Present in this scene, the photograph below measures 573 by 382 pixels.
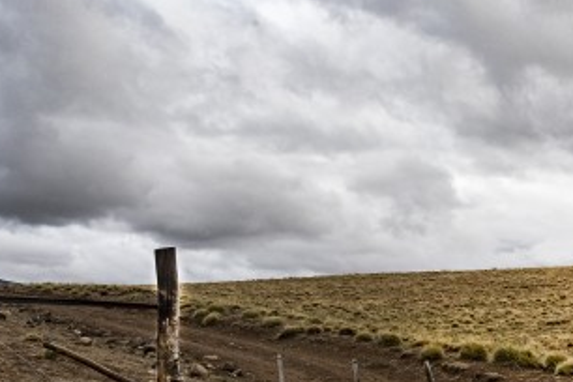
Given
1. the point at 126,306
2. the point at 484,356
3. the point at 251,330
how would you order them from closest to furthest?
the point at 126,306, the point at 484,356, the point at 251,330

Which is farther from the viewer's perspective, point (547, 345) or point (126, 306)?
point (547, 345)

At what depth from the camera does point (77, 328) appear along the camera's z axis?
38445 millimetres

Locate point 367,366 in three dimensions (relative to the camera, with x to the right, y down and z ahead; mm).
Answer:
(2626, 5643, 27847)

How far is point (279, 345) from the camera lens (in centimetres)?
3323

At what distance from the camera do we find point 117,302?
12.7 m

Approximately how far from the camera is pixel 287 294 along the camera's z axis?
6699cm

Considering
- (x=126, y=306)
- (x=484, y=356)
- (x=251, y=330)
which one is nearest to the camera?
(x=126, y=306)

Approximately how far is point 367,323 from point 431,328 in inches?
125

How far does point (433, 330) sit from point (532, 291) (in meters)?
30.9

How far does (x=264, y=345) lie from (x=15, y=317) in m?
16.9

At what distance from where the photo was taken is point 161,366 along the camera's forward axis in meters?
12.6

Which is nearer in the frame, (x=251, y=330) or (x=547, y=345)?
(x=547, y=345)

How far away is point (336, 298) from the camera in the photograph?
62324 millimetres

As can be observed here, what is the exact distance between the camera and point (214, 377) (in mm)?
24941

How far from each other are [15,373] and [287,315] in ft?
66.8

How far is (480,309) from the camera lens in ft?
167

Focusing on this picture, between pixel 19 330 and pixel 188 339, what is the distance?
6610 mm

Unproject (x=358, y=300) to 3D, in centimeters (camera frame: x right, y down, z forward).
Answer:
(501, 762, 6022)

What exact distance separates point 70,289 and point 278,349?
49115 mm

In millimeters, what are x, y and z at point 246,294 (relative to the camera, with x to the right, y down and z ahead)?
(-3012, 8066, 67773)

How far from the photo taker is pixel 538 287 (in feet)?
224
